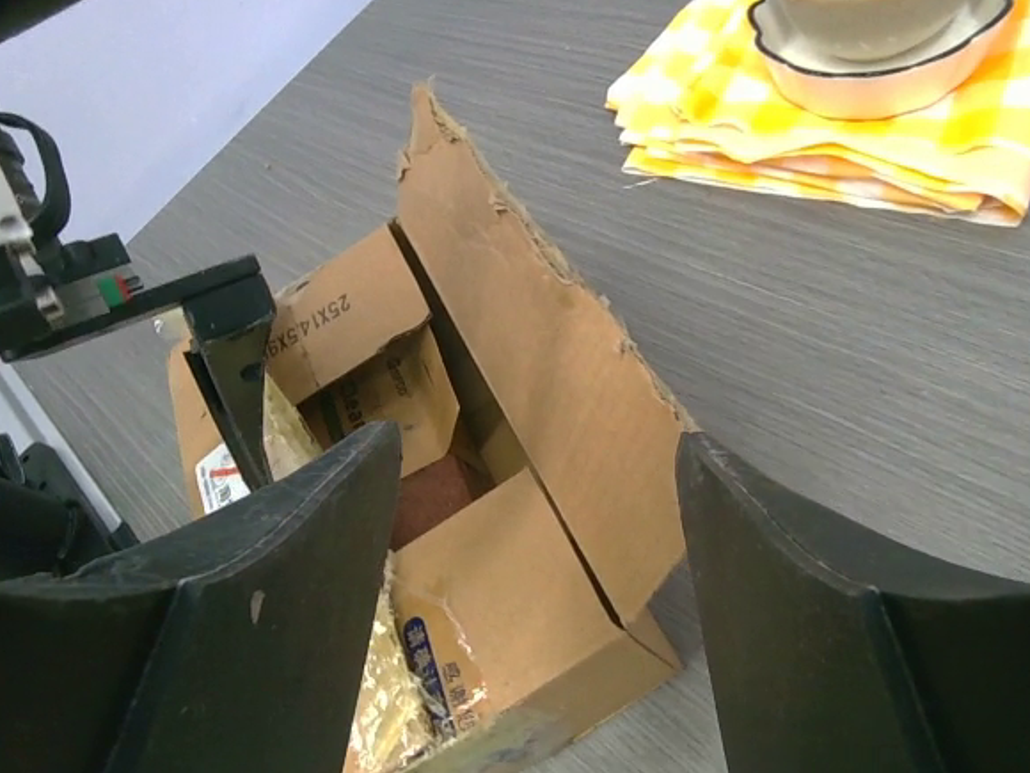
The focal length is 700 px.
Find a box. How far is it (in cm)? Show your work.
Location: (451, 327)
Endpoints: (406, 152), (580, 734)
Span in the image = √((580 - 406)² + (734 - 152)²) = 607 px
Physical span ≈ 28.0 cm
Depth = focal length × physical span / span in the image = 700 × 28.0 / 607 = 32.3 cm
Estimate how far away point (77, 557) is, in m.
0.439
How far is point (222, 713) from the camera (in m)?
0.070
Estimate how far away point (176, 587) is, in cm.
6.4
